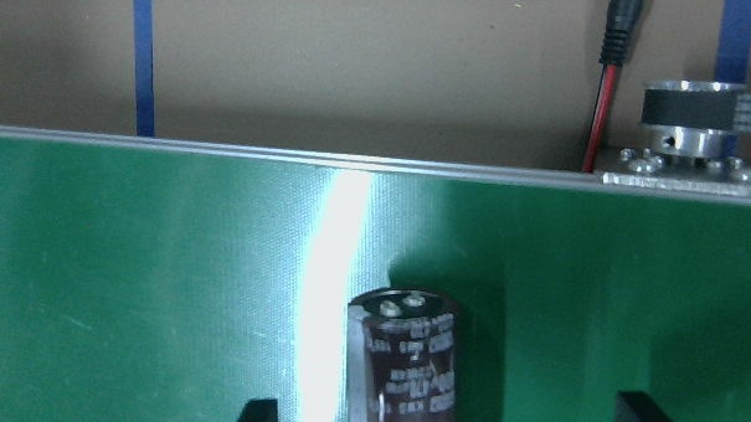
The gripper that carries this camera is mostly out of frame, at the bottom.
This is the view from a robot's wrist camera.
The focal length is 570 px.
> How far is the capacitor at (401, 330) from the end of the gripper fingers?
~33 millimetres
